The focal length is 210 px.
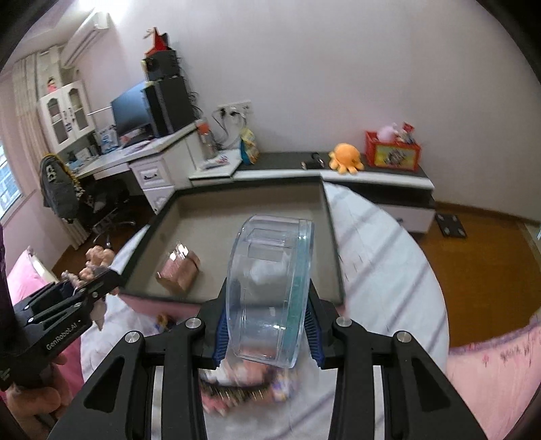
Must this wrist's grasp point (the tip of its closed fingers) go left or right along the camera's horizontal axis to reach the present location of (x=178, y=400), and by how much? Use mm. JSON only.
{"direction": "left", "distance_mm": 26}

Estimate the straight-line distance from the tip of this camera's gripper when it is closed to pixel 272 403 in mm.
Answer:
129

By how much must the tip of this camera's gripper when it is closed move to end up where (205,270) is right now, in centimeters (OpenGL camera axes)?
(-8.8, -1.8, -15.6)

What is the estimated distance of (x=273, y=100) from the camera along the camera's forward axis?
113.7 centimetres

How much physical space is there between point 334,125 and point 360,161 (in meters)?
0.288

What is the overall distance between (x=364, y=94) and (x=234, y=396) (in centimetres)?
141.9

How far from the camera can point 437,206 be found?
124.0 cm

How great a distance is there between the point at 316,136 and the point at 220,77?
765 millimetres

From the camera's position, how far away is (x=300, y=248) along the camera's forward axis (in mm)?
93

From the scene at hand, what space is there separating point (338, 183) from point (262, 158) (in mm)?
554

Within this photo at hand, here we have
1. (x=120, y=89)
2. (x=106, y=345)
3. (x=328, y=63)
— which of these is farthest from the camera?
(x=120, y=89)

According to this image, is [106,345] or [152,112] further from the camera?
[152,112]

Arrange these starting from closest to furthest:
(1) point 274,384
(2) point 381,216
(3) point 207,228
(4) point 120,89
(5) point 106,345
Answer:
(1) point 274,384 < (5) point 106,345 < (2) point 381,216 < (3) point 207,228 < (4) point 120,89

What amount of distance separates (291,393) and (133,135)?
6.771 ft

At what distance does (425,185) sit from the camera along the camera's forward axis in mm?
869

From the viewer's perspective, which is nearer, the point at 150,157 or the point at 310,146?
the point at 150,157

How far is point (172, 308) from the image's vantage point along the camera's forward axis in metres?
0.207

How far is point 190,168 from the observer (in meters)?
1.247

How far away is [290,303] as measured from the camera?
0.086 m

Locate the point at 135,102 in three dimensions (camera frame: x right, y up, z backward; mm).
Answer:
(-1000, 988, -1128)

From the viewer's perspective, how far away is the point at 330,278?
8.47 inches

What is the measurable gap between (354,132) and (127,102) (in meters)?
1.703

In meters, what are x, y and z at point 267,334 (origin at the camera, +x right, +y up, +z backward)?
(0.000, -0.047, -0.089)

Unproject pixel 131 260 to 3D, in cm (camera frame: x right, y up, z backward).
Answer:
(-19.6, -4.1, -25.6)

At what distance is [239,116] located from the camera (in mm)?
1247

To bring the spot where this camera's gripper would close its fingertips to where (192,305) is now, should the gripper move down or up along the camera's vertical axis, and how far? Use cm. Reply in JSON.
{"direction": "down", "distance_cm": 3.8}

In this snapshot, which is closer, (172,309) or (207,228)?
(172,309)
